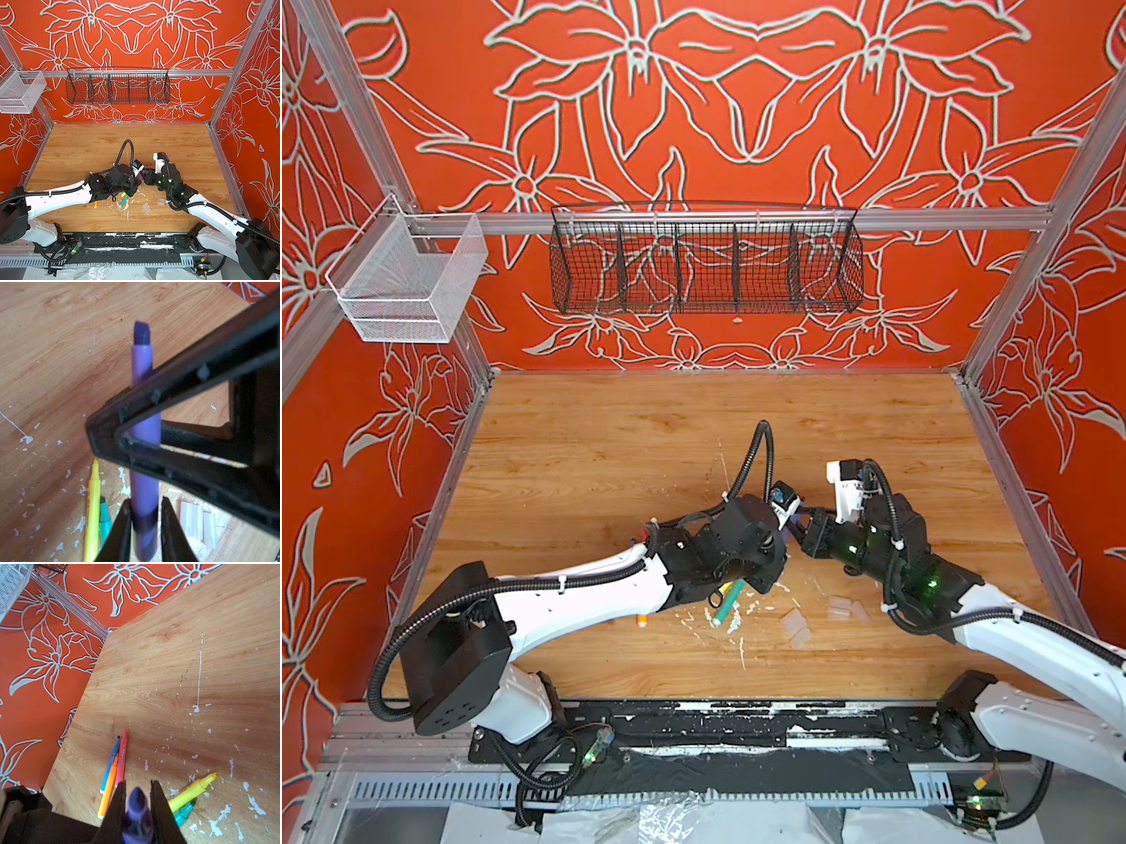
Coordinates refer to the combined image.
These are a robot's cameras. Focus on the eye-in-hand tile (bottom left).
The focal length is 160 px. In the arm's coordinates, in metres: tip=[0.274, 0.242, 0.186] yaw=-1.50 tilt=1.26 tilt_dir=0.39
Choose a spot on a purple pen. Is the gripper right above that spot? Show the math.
Purple pen: at (138, 809)
Spot straight below the gripper: (137, 789)
Offset right in the image: about 0.016 m
Offset up in the image: about -0.011 m
Image right, in the arm's axes = (cos(yaw), sin(yaw)) = (cos(-1.50), sin(-1.50)) = (0.071, -0.997)
Image up, in the arm's axes = (-sin(yaw), cos(yaw)) = (0.997, 0.071)
Move = offset right * image right + offset up * image up = 0.016 * (0.071, -0.997) + (-0.011) * (0.997, 0.071) = (-0.010, -0.017) m
Goal = tip + move = (0.274, 0.242) + (-0.010, -0.017) = (0.264, 0.225) m
Distance to move = sqrt((-0.010)^2 + (-0.017)^2) = 0.01972 m
Lined up (within 0.02 m)? 0.01972 < 0.02, so yes
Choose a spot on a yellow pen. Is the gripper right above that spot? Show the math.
Yellow pen: at (193, 790)
Spot straight below the gripper: (137, 789)
Offset right in the image: about -0.044 m (as if seen from straight overhead; perspective puts the point's pixel right of the landing spot)
Offset up in the image: about 0.021 m
Image right, in the arm's axes = (cos(yaw), sin(yaw)) = (cos(-1.50), sin(-1.50)) = (0.071, -0.997)
Image up, in the arm's axes = (-sin(yaw), cos(yaw)) = (0.997, 0.071)
Move = offset right * image right + offset up * image up = -0.044 * (0.071, -0.997) + 0.021 * (0.997, 0.071) = (0.018, 0.045) m
Goal = tip + move = (0.274, 0.242) + (0.018, 0.045) = (0.292, 0.287) m
Distance to move = sqrt(0.018^2 + 0.045^2) = 0.048 m
Lined up (within 0.02 m)? 0.048 >= 0.02, so no
